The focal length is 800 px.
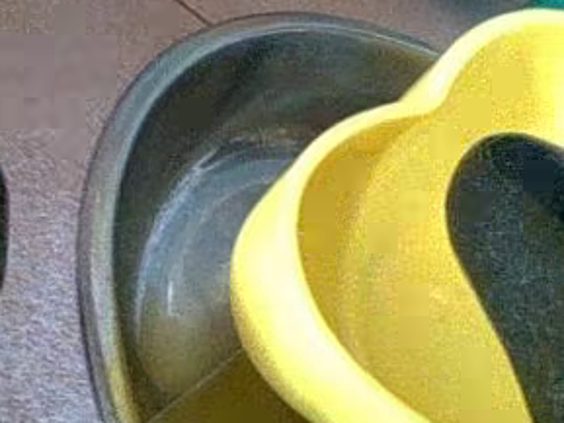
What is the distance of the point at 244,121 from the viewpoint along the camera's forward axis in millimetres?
185

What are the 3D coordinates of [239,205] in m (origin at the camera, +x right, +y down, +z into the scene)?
(-0.010, -0.002, 0.177)

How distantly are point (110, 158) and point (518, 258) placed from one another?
7.4 centimetres

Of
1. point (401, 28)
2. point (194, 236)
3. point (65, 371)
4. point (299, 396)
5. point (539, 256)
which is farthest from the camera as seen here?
point (401, 28)

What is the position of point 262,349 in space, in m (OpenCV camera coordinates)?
(-0.003, 0.019, 0.114)

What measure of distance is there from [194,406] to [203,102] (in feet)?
0.223

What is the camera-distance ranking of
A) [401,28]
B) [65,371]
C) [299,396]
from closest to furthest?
[299,396], [65,371], [401,28]

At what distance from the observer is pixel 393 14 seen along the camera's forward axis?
272mm

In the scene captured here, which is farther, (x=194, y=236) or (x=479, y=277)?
(x=194, y=236)

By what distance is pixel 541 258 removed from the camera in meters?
0.092

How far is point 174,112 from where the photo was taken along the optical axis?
16.2 centimetres

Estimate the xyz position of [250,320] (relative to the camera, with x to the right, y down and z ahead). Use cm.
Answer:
(-0.5, 1.5, 11.5)

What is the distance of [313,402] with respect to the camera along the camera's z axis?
4.39 inches

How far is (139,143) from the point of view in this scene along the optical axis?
149mm

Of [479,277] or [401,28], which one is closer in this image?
[479,277]

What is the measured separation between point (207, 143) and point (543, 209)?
0.324 ft

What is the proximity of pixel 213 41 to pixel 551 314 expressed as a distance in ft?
0.334

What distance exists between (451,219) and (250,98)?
81 mm

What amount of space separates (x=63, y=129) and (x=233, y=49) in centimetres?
4.3

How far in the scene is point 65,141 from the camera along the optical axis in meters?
0.173

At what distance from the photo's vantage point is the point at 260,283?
0.112m

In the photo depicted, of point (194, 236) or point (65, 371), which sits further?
point (194, 236)

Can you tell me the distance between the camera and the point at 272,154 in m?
0.192
